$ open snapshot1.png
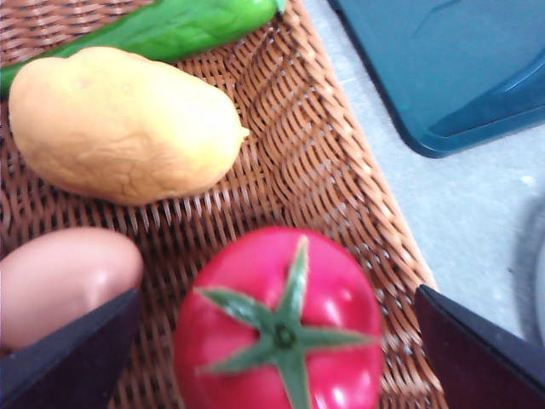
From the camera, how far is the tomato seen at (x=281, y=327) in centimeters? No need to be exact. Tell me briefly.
Approximately 12 cm.
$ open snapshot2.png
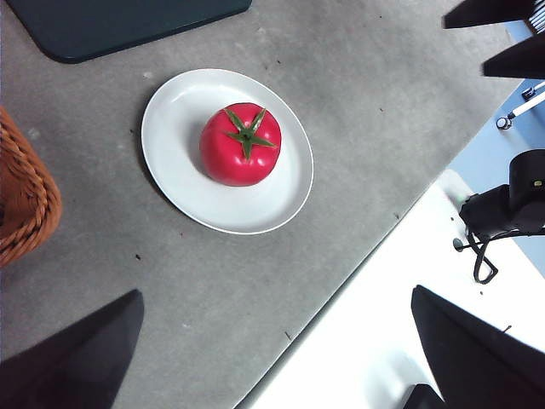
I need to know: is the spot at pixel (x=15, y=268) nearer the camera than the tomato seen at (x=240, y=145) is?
Yes
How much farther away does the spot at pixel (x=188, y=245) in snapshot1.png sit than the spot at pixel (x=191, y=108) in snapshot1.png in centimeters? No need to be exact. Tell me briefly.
By about 4 cm.
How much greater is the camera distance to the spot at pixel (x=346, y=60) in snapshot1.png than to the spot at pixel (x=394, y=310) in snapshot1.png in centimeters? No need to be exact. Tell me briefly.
11 cm more distance.
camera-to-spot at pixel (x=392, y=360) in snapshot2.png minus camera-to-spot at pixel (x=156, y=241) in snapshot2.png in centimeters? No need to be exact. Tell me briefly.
Approximately 8 cm.
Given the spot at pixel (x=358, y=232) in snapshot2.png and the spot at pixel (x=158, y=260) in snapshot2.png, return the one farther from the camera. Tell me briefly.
The spot at pixel (x=358, y=232) in snapshot2.png.
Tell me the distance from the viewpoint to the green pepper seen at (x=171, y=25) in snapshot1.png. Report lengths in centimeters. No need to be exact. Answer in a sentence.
I'd estimate 19 cm.
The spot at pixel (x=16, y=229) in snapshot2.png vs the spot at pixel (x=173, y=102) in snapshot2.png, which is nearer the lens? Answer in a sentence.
The spot at pixel (x=16, y=229) in snapshot2.png is nearer.
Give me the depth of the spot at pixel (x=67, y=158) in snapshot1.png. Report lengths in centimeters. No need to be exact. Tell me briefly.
15 cm or so.
